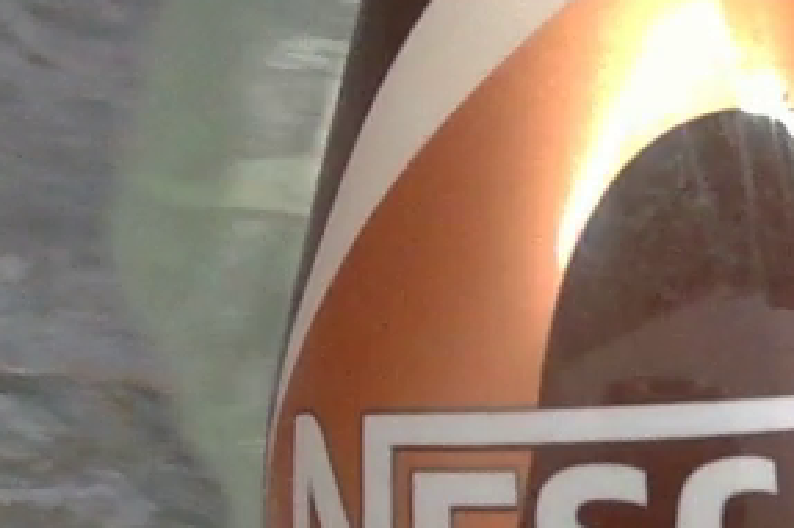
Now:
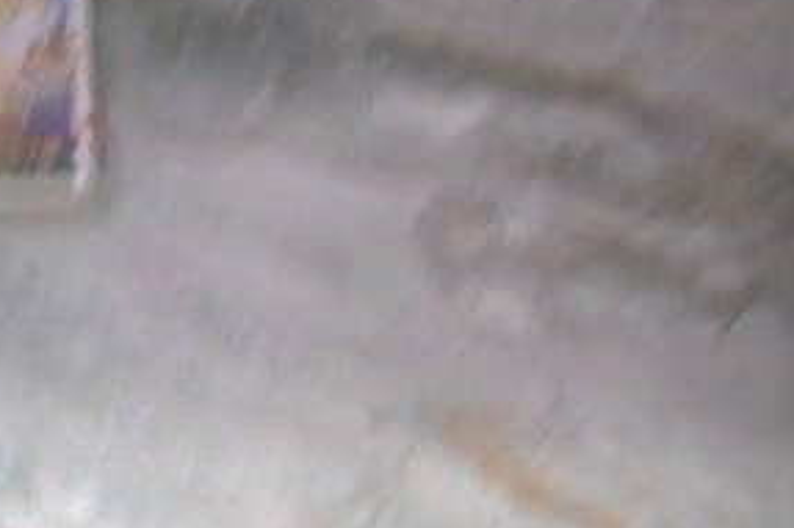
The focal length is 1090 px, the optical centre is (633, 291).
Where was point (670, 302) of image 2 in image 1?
out of view
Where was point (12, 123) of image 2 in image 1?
out of view
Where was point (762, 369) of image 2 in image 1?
out of view
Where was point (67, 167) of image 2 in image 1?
out of view
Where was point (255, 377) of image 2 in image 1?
out of view
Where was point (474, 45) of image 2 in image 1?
out of view
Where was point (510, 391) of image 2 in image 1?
out of view
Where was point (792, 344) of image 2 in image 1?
out of view
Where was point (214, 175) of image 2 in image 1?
out of view
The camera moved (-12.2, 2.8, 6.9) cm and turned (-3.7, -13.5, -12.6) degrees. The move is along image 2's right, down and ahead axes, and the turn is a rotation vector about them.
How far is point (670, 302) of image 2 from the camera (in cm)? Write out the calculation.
Match in image 1: out of view, so can't triangulate
Depth by eye ~ 34.1 cm
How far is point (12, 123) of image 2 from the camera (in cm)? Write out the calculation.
Match in image 1: out of view, so can't triangulate
Depth by eye ~ 29.1 cm
